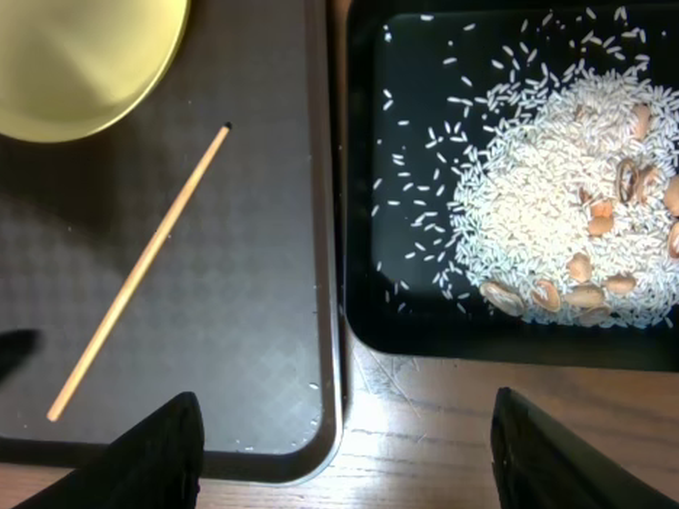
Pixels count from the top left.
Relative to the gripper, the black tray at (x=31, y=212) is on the left.
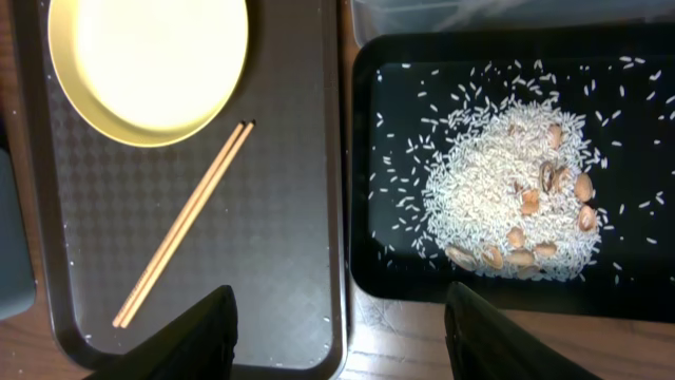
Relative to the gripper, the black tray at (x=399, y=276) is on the right.
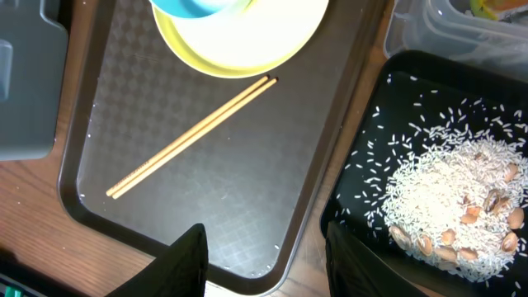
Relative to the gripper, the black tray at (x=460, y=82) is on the right.
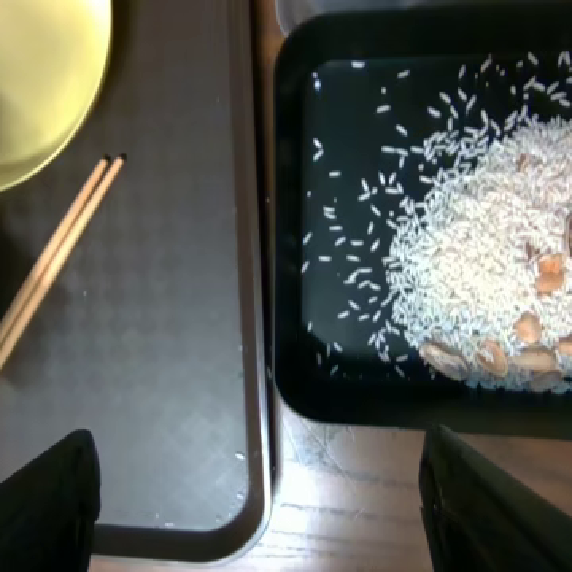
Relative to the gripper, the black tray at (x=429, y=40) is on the right.
